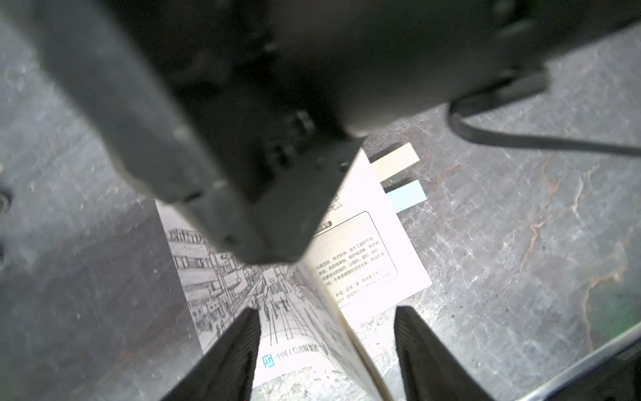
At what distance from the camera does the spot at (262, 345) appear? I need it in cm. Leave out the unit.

18.1

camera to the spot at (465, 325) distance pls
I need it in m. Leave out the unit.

0.196

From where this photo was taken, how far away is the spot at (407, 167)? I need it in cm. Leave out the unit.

22.3

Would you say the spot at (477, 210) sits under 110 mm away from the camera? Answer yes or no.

No.

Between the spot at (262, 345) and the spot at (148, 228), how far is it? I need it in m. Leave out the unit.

0.145

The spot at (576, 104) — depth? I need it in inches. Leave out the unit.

9.4

